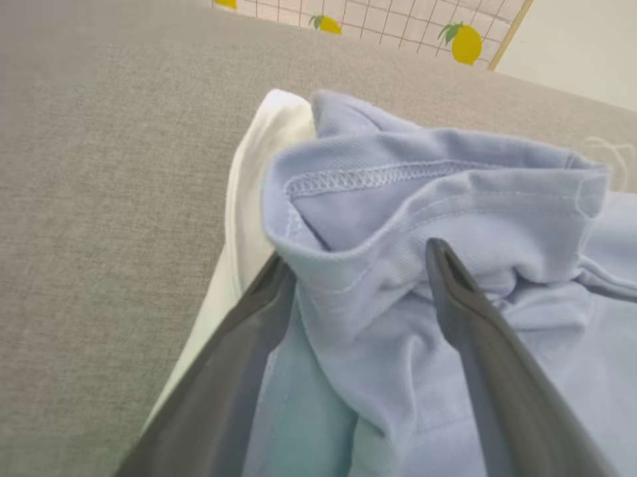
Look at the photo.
[INFO] the spot at (x=256, y=79) vs the lemon-patterned wall located at (x=466, y=42) nearer camera: The spot at (x=256, y=79)
[INFO] the spot at (x=426, y=385) camera depth: 121 mm
[INFO] less depth (the spot at (x=242, y=114) vs the spot at (x=309, y=424)): The spot at (x=309, y=424)
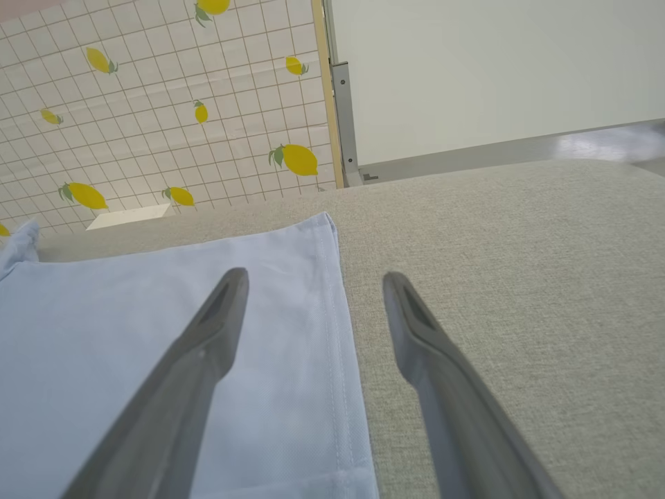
[INFO] the spot at (x=319, y=113) vs the hem located at (x=337, y=312) nearer camera: The hem located at (x=337, y=312)
[INFO] the spot at (x=41, y=412) camera depth: 190 mm
[INFO] less depth (the spot at (x=608, y=283) vs the spot at (x=37, y=312)): The spot at (x=608, y=283)
